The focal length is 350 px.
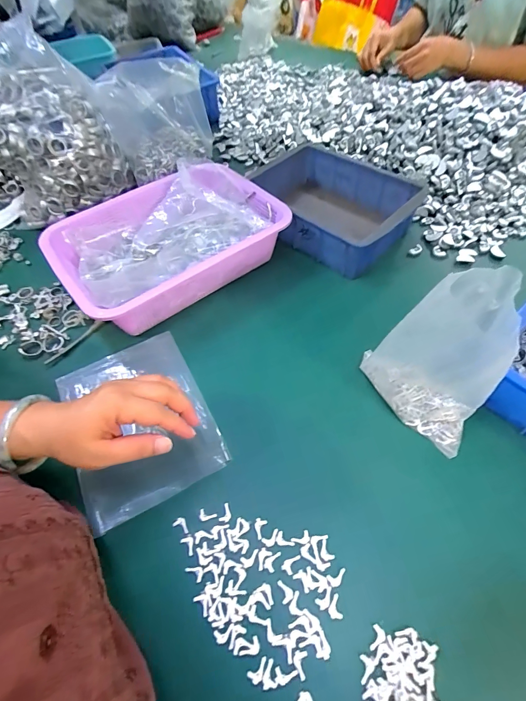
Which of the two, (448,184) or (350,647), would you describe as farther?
(448,184)

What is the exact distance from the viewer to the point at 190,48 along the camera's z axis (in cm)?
108.5

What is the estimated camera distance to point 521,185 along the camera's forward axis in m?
0.569

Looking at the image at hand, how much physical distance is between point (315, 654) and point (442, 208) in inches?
24.24

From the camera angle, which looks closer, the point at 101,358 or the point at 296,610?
the point at 296,610

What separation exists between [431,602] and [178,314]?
415mm

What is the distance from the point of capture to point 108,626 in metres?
0.239

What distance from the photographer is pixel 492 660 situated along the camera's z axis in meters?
0.259

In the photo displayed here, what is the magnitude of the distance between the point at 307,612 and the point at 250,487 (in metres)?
0.111

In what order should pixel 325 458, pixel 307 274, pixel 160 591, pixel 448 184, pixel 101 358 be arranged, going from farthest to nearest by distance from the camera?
pixel 448 184 → pixel 307 274 → pixel 101 358 → pixel 325 458 → pixel 160 591

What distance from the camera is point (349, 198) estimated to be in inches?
22.82

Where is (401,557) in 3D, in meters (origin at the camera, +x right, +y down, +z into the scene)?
(0.122, 0.183, 0.306)

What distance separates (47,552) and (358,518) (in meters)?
0.254

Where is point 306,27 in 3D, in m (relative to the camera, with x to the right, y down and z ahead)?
(0.252, -1.889, 2.027)

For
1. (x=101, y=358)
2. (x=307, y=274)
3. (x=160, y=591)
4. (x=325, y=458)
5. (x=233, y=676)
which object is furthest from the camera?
(x=307, y=274)

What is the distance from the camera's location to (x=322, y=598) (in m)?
0.290

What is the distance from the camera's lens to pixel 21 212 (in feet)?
2.003

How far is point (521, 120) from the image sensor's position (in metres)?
0.585

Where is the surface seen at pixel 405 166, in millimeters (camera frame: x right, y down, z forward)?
(245, -317, 597)

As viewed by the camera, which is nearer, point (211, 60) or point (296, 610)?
point (296, 610)

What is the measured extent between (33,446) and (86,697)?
0.567 feet

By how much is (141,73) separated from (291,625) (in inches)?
28.24

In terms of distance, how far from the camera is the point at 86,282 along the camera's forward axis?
0.453 metres
